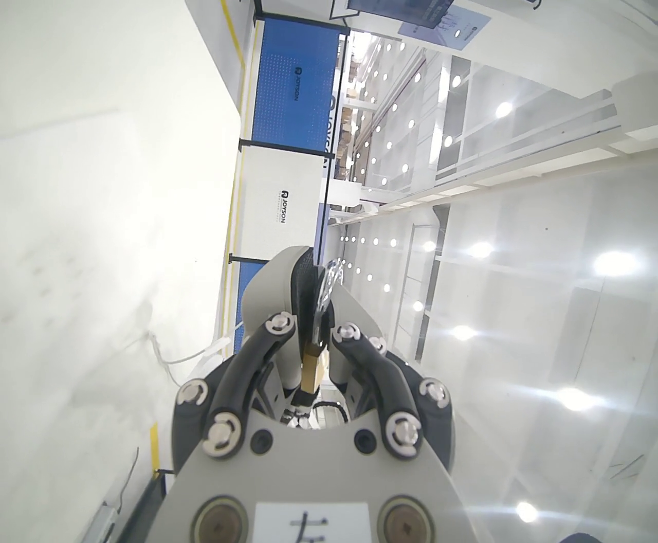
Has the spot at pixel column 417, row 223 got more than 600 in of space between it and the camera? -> Nope.
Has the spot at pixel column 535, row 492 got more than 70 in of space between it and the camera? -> Yep.
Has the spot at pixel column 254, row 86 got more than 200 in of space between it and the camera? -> Nope.
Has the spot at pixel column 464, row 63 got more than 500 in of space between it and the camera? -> Nope.
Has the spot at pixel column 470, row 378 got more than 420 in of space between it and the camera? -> Nope.
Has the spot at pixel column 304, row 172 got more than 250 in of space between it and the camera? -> Nope.
